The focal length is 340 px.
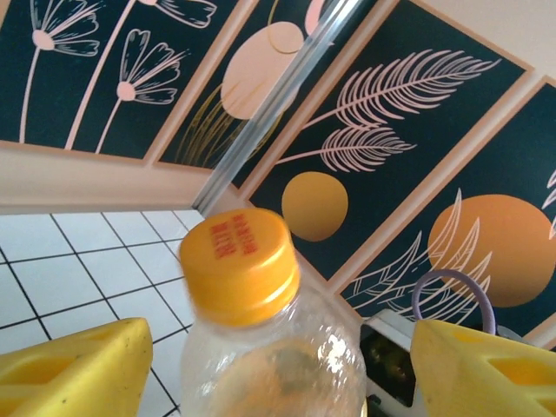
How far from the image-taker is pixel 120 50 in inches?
20.94

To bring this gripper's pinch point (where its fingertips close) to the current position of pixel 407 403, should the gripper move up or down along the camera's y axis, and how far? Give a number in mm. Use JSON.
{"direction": "down", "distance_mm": 83}

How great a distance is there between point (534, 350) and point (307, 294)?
5.7 centimetres

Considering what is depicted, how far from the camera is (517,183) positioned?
2.202ft

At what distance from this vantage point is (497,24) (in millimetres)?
677

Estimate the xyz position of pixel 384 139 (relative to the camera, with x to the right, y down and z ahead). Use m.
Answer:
(0.248, -0.163, 0.788)

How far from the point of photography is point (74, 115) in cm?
55.5

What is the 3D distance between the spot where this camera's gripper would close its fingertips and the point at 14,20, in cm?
52.7

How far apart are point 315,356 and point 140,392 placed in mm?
49

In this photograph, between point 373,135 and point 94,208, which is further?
point 373,135

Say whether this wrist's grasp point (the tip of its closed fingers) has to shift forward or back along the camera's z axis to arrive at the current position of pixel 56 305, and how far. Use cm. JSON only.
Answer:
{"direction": "forward", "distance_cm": 38.8}

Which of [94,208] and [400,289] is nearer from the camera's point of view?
[94,208]

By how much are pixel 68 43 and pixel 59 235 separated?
307 mm

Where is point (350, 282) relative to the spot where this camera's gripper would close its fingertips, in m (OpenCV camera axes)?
(0.178, 0.141, 0.737)

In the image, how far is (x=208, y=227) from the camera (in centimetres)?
9.4

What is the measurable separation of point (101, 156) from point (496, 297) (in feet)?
2.733

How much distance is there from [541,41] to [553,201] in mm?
305

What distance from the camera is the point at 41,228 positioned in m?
0.568

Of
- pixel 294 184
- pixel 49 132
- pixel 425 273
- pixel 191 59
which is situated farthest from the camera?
pixel 294 184

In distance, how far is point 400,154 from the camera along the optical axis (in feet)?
2.534

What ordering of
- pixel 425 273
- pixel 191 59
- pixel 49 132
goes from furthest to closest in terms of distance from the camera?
pixel 425 273
pixel 191 59
pixel 49 132

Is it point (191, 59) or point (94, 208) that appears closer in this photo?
point (191, 59)

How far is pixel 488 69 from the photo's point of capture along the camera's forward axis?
687mm

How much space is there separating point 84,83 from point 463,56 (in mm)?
720

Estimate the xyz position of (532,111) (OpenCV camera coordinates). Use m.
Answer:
(0.495, -0.190, 0.655)

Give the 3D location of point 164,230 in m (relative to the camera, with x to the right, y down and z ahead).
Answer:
(-0.256, 0.046, 0.786)

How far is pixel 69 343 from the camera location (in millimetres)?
75
